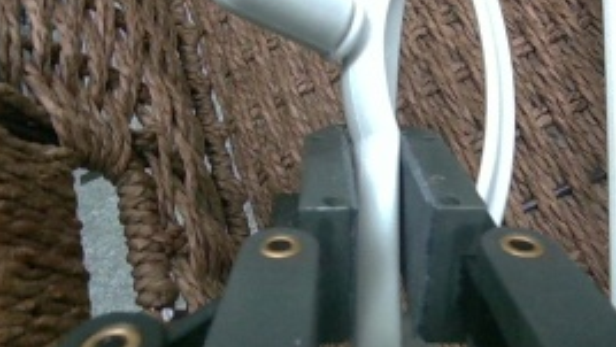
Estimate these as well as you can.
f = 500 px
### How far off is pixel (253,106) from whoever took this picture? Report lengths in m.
0.21 metres.

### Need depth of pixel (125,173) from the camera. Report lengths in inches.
6 inches.

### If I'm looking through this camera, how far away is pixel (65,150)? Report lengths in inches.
5 inches.

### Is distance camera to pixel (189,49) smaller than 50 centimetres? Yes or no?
Yes.

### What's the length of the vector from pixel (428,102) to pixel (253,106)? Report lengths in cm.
7 centimetres.

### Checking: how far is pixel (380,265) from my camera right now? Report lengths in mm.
86 millimetres.

